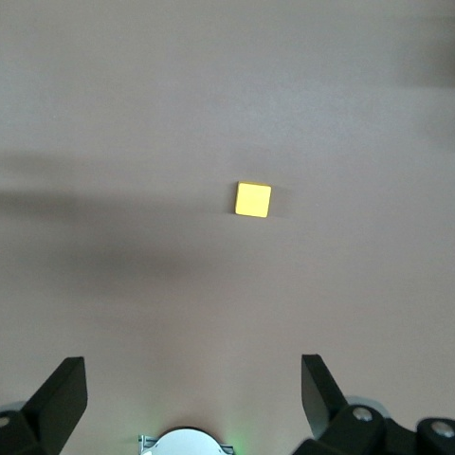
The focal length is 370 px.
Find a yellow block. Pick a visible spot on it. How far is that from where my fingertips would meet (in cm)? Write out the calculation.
Where the fingertips would meet: pixel (194, 362), depth ≈ 16.4 cm
Yellow block: pixel (252, 196), depth ≈ 56.9 cm
Ahead = object depth − fingertip depth = 56.9 − 16.4 = 40.5 cm
Right of the fingertips ≈ 6.4 cm
Down from the fingertips ≈ -11.0 cm
Distance = √(ahead² + right² + down²) = √(40.5² + 6.4² + (-11.0)²) = 42.5 cm
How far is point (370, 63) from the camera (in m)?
0.57
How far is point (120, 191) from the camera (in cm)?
62.2
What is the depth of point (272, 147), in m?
0.60
